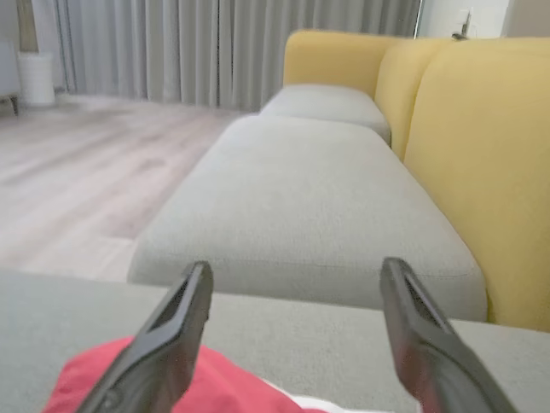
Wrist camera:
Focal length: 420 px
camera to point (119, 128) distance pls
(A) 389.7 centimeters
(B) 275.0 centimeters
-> B
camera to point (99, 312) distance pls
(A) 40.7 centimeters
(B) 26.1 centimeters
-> A
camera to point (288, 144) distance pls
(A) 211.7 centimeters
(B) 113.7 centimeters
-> B
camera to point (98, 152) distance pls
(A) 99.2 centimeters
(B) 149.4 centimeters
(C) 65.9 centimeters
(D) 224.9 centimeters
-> D
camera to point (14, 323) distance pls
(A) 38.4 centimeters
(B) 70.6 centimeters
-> A
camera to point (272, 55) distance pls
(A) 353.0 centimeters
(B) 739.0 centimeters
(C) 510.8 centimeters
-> A
